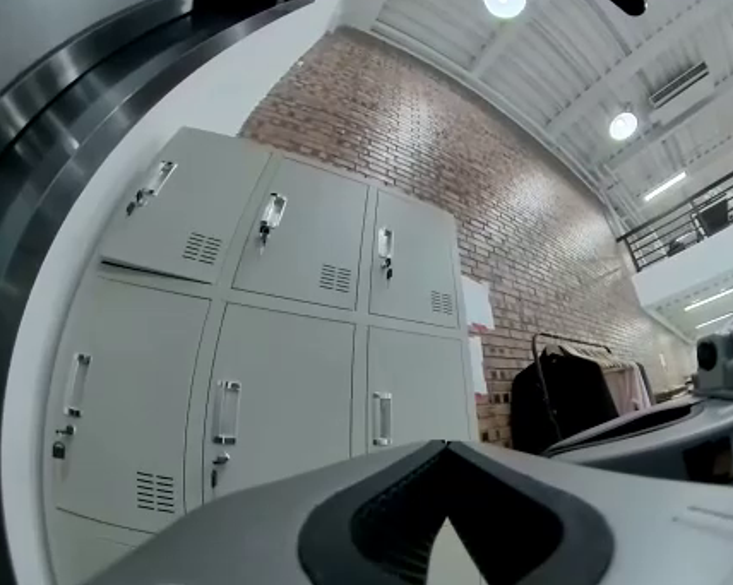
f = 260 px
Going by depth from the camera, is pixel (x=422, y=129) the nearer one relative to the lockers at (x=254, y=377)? No
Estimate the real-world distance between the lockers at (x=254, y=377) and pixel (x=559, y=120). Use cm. 547.5 cm
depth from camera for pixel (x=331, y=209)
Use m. 0.689 m
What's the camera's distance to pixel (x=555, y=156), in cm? 360.4 cm
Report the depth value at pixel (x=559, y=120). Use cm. 327.6 cm
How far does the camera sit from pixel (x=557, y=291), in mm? 1745 mm
